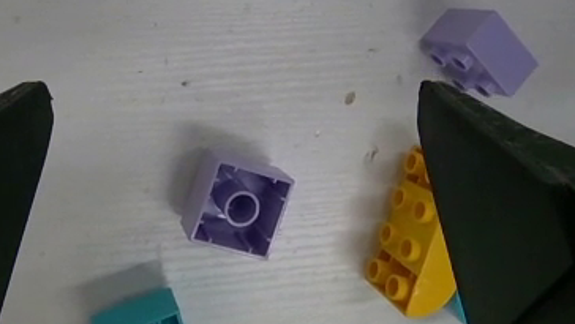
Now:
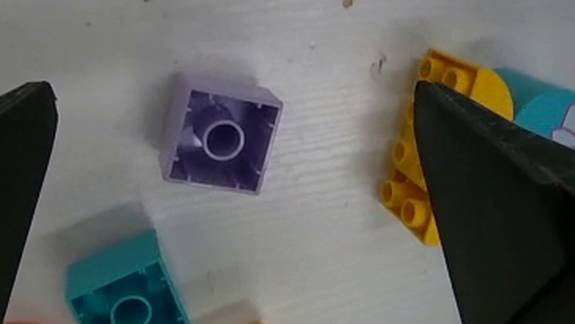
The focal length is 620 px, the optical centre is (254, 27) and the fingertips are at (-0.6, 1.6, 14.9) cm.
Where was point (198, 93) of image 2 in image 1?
[225, 166]
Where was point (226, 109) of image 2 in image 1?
[242, 184]
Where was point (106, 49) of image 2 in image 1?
[146, 123]
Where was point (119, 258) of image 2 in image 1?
[139, 310]
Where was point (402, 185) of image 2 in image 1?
[386, 263]
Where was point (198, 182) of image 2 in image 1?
[217, 244]
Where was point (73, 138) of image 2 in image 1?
[105, 198]
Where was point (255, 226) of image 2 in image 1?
[256, 293]
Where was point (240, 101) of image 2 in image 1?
[258, 176]
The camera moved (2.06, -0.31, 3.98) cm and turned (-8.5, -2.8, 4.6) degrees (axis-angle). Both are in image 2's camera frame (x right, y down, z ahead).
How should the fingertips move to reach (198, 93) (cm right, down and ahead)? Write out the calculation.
In image 1: (225, 166)
Lens distortion: small
With the camera's turn undone = (225, 166) rotated by (8.5, 2.8, -4.6) degrees = (263, 72)
Parallax in x = 263 - 198 = 65 px
Pixels from centre = 263 - 254 = 9 px
Depth = (focal length * move right - pixels from centre * move ahead) / parallax = (620 * 2.06 - 9 * 3.98) / 65 = (1277.2 - 35.82) / 65 = 1241.38 / 65 = 19.1 cm
Right of the camera = (x - centre x) * depth / focal length = (198 - 254) * 19.1 / 620 = -1.7 cm
Down from the camera = (y - centre y) * depth / focal length = (93 - 27) * 19.1 / 620 = 2.0 cm
From the fingertips = (right, down, depth) - fingertips = (-1.7, 2.0, 19.1) - (-0.6, 1.6, 14.9) = (-1.1, 0.4, 4.2) cm
Between the fingers? no
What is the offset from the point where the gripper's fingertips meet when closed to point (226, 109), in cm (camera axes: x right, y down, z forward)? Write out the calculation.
In image 1: (242, 184)
Lens distortion: small
With the camera's turn undone = (242, 184) rotated by (8.5, 2.8, -4.6) degrees = (281, 88)
Parallax in x = 281 - 226 = 55 px
Pixels from centre = 281 - 254 = 27 px
Depth = (focal length * move right - pixels from centre * move ahead) / parallax = (620 * 2.06 - 27 * 3.98) / 55 = (1277.2 - 107.46) / 55 = 1169.74 / 55 = 21.3 cm
Right of the camera = (x - centre x) * depth / focal length = (226 - 254) * 21.3 / 620 = -1.0 cm
Down from the camera = (y - centre y) * depth / focal length = (109 - 27) * 21.3 / 620 = 2.8 cm
From the fingertips = (right, down, depth) - fingertips = (-1.0, 2.8, 21.3) - (-0.6, 1.6, 14.9) = (-0.4, 1.2, 6.4) cm
Between the fingers? no
